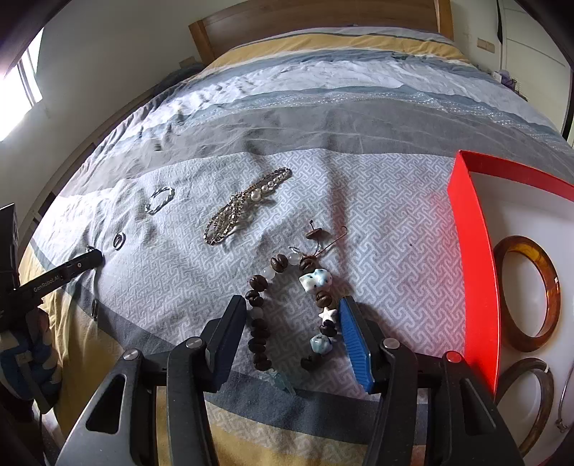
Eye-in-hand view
Question: The spot at column 339, row 120 vs the spot at column 161, row 79, which is nearer the lens?
Answer: The spot at column 339, row 120.

Question: Which of the spot at column 455, row 176 and the spot at column 312, row 181 is at the greater distance from the camera?
Answer: The spot at column 312, row 181.

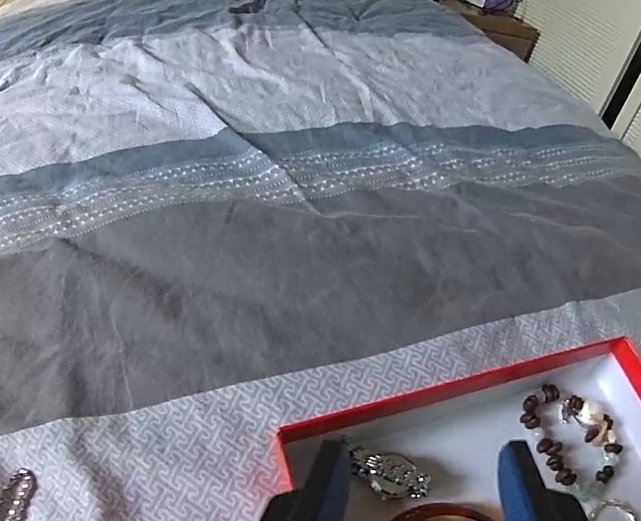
Question: The spot at column 328, row 429 vs the spot at column 116, row 189, which is nearer the lens?
Answer: The spot at column 328, row 429.

Question: Which of the spot at column 491, row 314 and the spot at column 232, row 462 is at the greater distance from the camera?
Answer: The spot at column 491, row 314.

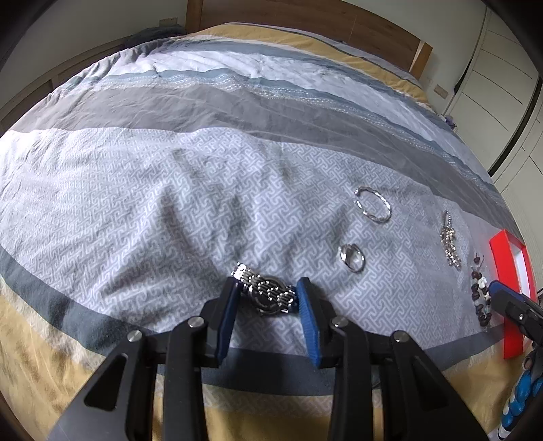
Question: The spot at column 332, row 362 vs the spot at column 133, row 191, which is nearer the lens?
Answer: The spot at column 332, row 362.

Question: Which of the spot at column 207, row 313 and the spot at column 147, row 241 is at the greater distance from the camera?
Answer: The spot at column 147, row 241.

